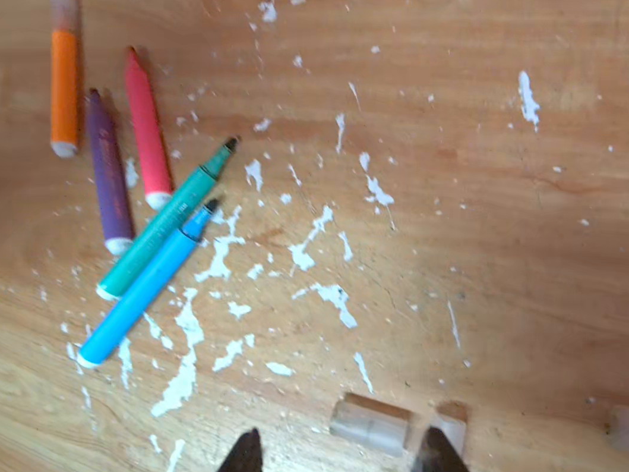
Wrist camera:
If crop_x is updated from the orange pen located at (66, 11)'s center x to the blue pen located at (185, 239)'s center x, does the crop move toward the left or right?
right
Would the purple pen located at (98, 122) have to move rightward in the picture to reach its centre?
yes
If the green pen located at (185, 201) tows the orange pen located at (66, 11) behind it, which way is the pair heading in the image, left or right?
right
